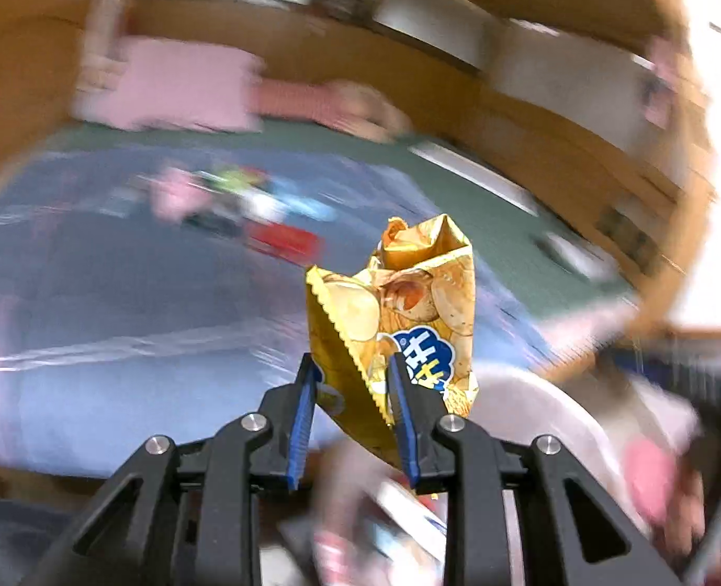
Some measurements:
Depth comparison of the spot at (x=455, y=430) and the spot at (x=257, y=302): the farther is the spot at (x=257, y=302).
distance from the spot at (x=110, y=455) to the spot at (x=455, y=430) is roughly 28 cm
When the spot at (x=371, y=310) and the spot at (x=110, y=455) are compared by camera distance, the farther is the spot at (x=110, y=455).
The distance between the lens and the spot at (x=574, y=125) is 111 cm.
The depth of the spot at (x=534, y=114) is 130 cm.
